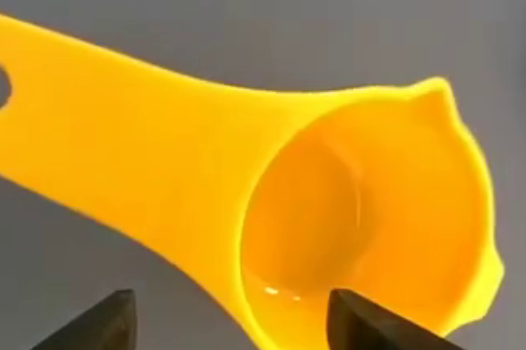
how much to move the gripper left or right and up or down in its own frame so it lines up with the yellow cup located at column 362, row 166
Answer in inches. right 1.3; up 0.9
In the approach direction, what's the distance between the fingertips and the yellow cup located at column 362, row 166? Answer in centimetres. 4.3
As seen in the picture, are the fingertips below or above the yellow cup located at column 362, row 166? below
